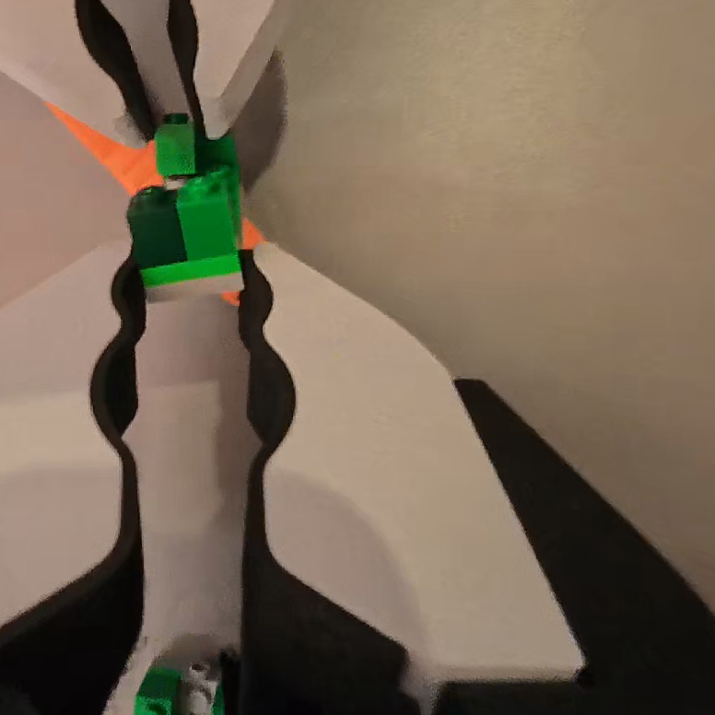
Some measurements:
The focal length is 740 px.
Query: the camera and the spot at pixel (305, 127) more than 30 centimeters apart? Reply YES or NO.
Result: NO
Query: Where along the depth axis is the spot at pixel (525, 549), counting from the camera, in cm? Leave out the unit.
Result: 8
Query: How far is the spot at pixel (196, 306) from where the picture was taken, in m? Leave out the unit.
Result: 0.17
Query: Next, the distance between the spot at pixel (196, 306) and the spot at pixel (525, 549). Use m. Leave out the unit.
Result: 0.11
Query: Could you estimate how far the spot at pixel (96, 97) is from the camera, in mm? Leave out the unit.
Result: 113
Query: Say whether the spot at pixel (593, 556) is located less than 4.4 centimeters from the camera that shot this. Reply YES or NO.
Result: NO
